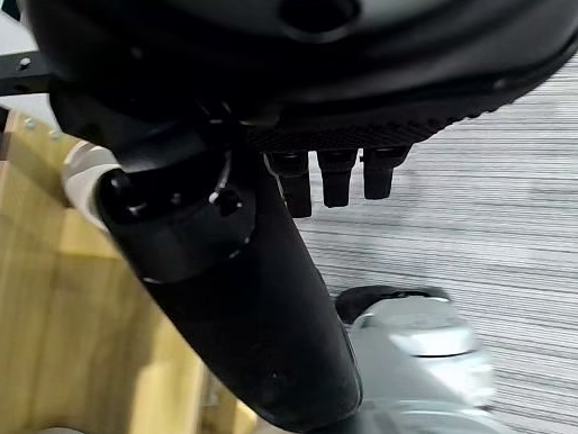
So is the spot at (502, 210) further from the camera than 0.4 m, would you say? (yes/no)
yes
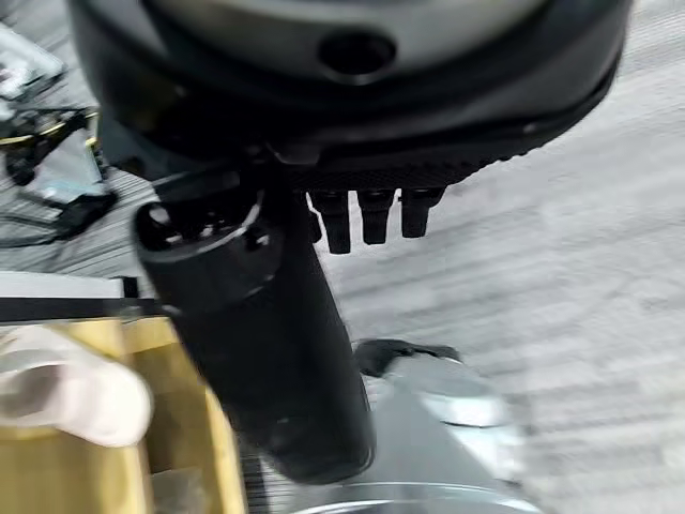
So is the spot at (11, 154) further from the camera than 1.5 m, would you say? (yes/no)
no
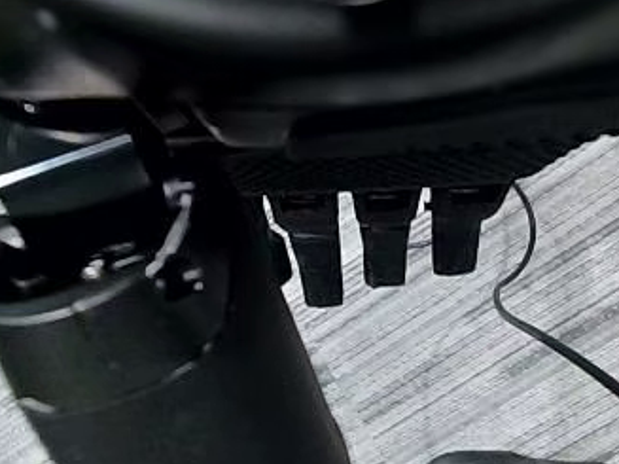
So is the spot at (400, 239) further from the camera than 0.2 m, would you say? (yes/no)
no
